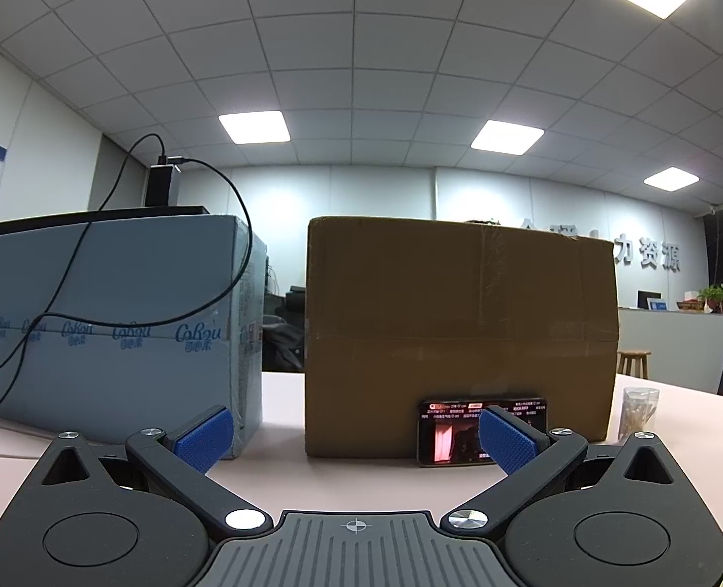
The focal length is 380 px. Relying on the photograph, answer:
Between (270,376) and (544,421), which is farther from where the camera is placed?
(270,376)

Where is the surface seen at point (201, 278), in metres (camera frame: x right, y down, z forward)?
(-0.183, -0.019, 0.409)

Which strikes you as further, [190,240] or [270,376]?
[270,376]

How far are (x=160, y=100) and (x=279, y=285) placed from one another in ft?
7.79

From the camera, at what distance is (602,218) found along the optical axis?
4.38 meters

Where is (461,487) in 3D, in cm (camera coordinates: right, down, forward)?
(10.5, 20.1, 34.9)

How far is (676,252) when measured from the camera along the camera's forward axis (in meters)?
4.29

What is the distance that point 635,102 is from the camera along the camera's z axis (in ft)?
7.55

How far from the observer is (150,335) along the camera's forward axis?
399 mm

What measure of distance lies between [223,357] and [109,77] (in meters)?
3.22

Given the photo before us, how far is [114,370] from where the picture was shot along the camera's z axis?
1.288 feet

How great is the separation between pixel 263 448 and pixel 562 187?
5125 mm

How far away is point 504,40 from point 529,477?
278.2 cm

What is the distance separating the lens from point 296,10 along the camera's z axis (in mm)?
1860

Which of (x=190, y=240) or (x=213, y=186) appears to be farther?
(x=213, y=186)

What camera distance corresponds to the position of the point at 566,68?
216.4 cm

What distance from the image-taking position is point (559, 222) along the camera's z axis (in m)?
4.38
